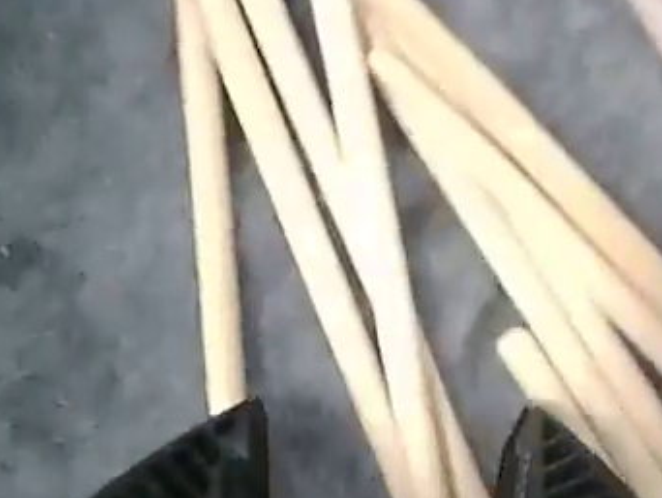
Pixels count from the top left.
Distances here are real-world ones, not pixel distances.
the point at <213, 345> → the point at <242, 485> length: 27 mm.
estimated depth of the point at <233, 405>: 127 mm.
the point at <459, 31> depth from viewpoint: 144 mm.
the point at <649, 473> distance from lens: 140 mm.
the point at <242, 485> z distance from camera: 116 mm.
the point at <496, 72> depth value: 144 mm.
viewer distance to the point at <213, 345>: 137 mm.
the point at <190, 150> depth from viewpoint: 138 mm.
